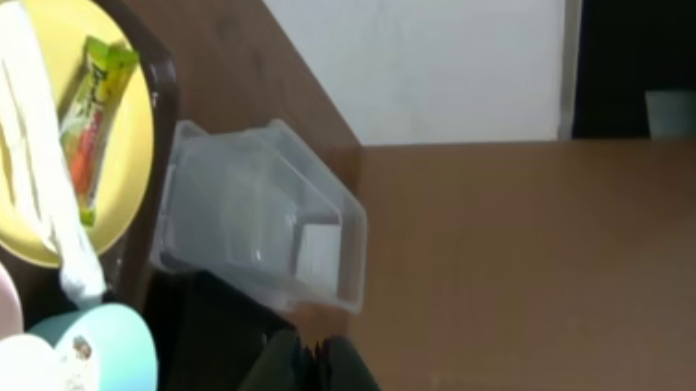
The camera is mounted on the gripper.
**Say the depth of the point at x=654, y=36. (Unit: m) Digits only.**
0.814

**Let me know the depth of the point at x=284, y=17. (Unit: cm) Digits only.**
77.1

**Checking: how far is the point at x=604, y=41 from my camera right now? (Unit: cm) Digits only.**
82.8

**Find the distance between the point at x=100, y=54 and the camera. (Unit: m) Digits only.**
0.430

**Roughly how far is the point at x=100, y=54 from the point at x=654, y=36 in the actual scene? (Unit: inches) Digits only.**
28.2

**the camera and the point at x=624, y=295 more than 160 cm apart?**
No.

